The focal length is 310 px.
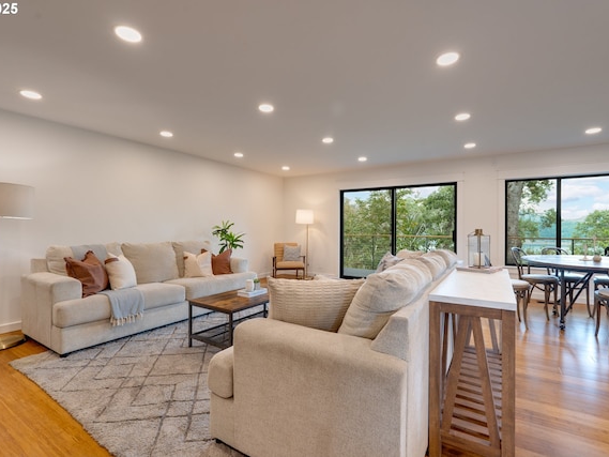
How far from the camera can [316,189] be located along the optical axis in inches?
273

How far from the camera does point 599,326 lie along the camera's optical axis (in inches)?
138

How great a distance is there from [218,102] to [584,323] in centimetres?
491

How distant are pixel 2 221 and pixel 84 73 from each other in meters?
2.03

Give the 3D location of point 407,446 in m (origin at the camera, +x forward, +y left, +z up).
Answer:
(1.23, -0.42, -0.89)

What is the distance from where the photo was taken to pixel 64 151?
3.79 meters

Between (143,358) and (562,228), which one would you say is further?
(562,228)

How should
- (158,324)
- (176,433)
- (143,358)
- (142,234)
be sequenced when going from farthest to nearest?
(142,234) > (158,324) > (143,358) > (176,433)

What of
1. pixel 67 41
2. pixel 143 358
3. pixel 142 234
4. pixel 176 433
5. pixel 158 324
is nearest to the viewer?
pixel 176 433

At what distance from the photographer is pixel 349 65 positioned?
232cm

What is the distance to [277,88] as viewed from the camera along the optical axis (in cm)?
272

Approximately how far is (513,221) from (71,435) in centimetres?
597

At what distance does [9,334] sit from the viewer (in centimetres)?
334

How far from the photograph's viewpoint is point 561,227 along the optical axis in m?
4.78

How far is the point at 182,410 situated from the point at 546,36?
334cm

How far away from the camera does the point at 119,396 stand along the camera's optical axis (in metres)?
2.14

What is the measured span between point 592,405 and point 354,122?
10.4 feet

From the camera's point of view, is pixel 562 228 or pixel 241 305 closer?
pixel 241 305

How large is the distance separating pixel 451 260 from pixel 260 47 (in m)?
2.22

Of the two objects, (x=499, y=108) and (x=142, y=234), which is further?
(x=142, y=234)

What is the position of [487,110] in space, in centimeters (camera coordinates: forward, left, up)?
(316, -192, 123)

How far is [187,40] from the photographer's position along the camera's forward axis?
205cm

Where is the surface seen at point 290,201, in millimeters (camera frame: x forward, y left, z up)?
(7287, 323, 635)
